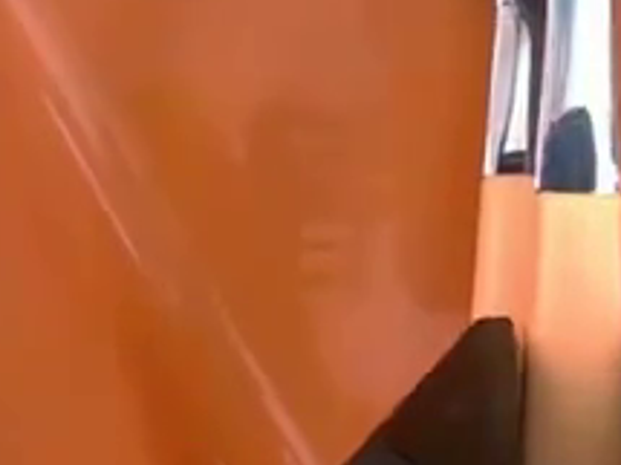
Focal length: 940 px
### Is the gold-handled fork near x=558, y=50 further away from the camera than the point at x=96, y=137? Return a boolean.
false

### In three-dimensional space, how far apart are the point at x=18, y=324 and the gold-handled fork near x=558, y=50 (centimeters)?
7.7 centimeters

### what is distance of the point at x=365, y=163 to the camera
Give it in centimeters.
14.1 centimeters

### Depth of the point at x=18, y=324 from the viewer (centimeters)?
12.9 centimeters

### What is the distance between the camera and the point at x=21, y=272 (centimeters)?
13.3 centimeters

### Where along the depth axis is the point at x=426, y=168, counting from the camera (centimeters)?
13.8 centimeters

